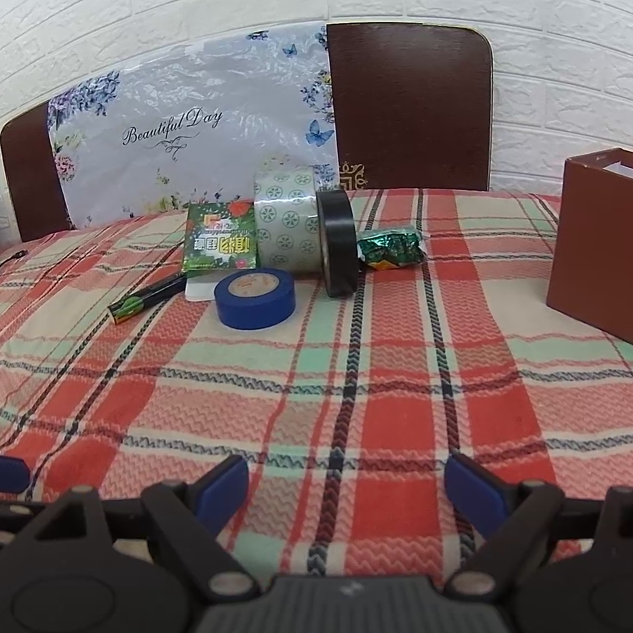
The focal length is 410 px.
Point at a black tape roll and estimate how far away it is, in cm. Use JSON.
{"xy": [339, 241], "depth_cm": 24.7}
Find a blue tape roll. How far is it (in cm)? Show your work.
Position in the image: (255, 297)
Edges: (214, 303), (295, 295)
Size in pixels = √((295 − 214)² + (303 − 295)²) = 81 px
Physical size ≈ 5.4 cm
Distance from the camera = focal length × physical size ÷ size in pixels = 410 × 5.4 ÷ 81 = 27.3 cm
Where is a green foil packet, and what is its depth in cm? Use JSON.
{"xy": [391, 249], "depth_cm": 30.2}
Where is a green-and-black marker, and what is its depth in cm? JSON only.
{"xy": [146, 304], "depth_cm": 28.5}
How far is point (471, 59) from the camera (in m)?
0.395
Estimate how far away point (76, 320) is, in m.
0.288
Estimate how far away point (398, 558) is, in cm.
12.9
